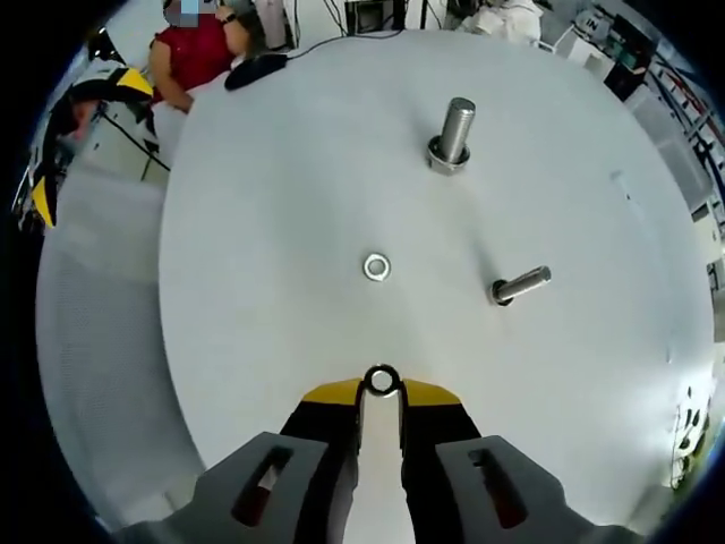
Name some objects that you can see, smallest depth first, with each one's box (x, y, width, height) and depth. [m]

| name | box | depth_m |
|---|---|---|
| silver metal bolt | [491, 266, 61, 40] | 0.145 |
| silver metal bolt | [427, 97, 49, 79] | 0.165 |

